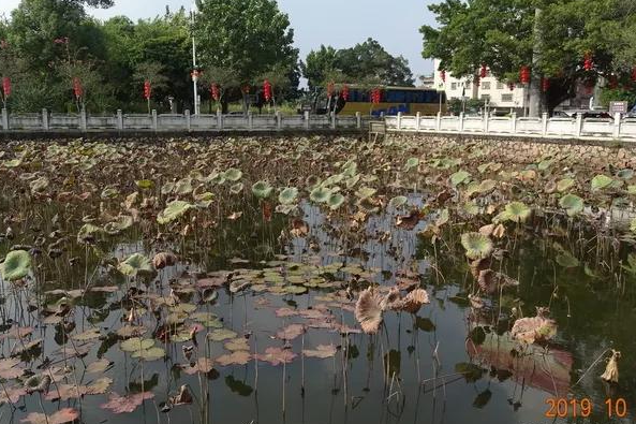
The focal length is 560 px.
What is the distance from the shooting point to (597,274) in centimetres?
798

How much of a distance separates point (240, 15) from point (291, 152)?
21517mm

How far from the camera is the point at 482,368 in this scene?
518 centimetres

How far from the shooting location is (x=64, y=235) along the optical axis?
882 centimetres

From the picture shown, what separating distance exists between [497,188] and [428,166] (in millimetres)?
3689

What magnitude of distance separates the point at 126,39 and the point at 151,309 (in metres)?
39.1

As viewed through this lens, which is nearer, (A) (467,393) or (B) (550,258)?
(A) (467,393)

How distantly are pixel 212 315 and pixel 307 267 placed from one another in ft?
6.50

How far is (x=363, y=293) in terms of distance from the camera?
168 inches

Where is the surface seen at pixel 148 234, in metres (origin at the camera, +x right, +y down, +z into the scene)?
(-2.70, 0.36, 9.03)

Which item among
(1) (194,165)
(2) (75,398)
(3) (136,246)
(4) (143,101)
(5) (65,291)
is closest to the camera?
(2) (75,398)

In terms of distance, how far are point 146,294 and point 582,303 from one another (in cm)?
526

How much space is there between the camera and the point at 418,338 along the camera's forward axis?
5927 millimetres

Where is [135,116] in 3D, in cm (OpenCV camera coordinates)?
(-903, -473, 2789)

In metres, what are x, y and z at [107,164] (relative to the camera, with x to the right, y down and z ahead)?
(-5.09, -1.15, 13.67)

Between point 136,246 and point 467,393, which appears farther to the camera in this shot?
point 136,246

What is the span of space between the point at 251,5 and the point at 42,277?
31499 millimetres

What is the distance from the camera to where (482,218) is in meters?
9.86

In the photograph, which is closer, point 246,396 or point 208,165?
point 246,396

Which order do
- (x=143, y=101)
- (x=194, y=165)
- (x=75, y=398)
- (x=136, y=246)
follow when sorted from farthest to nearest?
(x=143, y=101) > (x=194, y=165) > (x=136, y=246) > (x=75, y=398)

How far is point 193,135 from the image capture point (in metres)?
28.9

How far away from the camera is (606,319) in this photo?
640cm

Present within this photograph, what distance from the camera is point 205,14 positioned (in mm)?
35401
